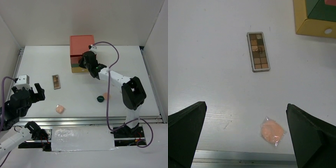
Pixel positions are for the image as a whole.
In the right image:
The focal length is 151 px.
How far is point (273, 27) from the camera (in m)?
0.494
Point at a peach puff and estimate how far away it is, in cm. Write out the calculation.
Location: (272, 131)
Opposite edges: (261, 124), (281, 138)
Size in pixels = √((281 - 261)² + (138 - 124)²) = 24 px
Physical size ≈ 6.3 cm
Distance from the camera = focal length × physical size / size in pixels = 151 × 6.3 / 24 = 39.6 cm
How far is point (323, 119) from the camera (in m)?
0.433
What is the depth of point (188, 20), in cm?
45.4
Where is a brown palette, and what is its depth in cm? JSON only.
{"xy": [258, 51], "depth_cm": 45.4}
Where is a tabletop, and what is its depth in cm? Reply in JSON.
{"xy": [186, 53], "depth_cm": 42.6}
